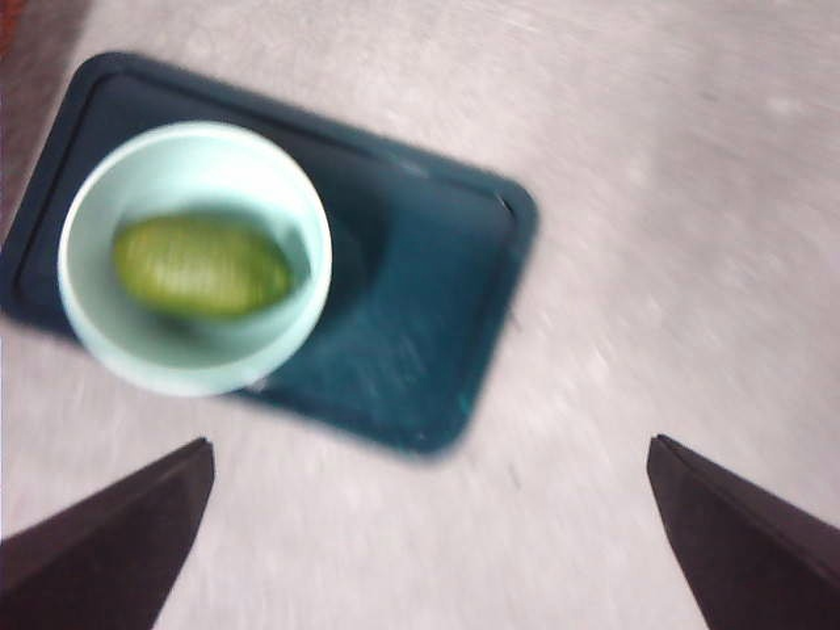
fingertips to the tray at (435, 315) (centimetres) ... 19.4
